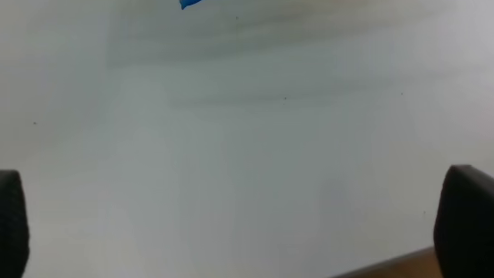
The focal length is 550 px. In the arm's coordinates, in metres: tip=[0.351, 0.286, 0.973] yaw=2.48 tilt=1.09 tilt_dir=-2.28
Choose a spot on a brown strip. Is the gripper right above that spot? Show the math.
Brown strip: pixel (379, 270)
Going straight down, the gripper lands: below the picture
Gap right in the picture ≈ 0.109 m
Gap up in the picture ≈ 0.063 m
Picture right, in the arm's axes = (cos(yaw), sin(yaw)) = (cos(2.48), sin(2.48)) = (-0.789, 0.614)
Picture up, in the arm's axes = (-sin(yaw), cos(yaw)) = (-0.614, -0.789)
Move = gap right × picture right + gap up × picture up = 0.109 × (-0.789, 0.614) + 0.063 × (-0.614, -0.789) = (-0.125, 0.017) m
Target = tip + move = (0.351, 0.286) + (-0.125, 0.017) = (0.226, 0.303) m
Distance to move = √((-0.125)² + 0.017²) = 0.126 m
Lined up (within 0.02 m)? 0.126 ≥ 0.02, so no
